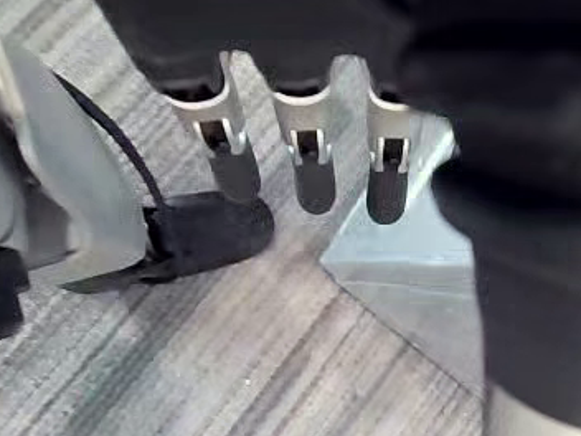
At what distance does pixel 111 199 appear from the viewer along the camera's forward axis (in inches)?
9.64

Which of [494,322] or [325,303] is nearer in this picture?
[494,322]

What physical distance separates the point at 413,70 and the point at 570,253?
0.094 feet

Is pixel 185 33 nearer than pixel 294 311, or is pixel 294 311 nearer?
pixel 185 33

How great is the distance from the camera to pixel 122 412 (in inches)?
18.47

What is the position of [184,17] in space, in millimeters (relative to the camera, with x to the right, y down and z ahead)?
(-14, -28, 79)

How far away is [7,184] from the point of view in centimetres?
18.5

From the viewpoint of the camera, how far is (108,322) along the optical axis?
478mm

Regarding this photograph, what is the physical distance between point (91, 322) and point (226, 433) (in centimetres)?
16.1

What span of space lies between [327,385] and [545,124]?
19.21 inches

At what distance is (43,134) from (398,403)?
0.440 m

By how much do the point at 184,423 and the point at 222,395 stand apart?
0.042 meters

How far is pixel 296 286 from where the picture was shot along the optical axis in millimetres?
507

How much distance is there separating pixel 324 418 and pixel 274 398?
0.057 metres

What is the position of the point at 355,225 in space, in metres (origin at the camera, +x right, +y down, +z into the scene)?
(0.064, 0.007, 0.490)

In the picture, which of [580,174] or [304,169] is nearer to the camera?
[580,174]

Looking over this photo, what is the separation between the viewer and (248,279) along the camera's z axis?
19.74 inches

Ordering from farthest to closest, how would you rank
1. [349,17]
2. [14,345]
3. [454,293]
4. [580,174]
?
1. [14,345]
2. [454,293]
3. [349,17]
4. [580,174]

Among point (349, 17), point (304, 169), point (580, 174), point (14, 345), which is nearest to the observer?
point (580, 174)

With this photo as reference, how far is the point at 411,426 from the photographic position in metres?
0.515

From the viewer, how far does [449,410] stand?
1.732 ft

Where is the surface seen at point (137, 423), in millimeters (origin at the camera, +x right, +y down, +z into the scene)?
(-141, 191, 469)

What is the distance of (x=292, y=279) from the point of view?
19.97 inches
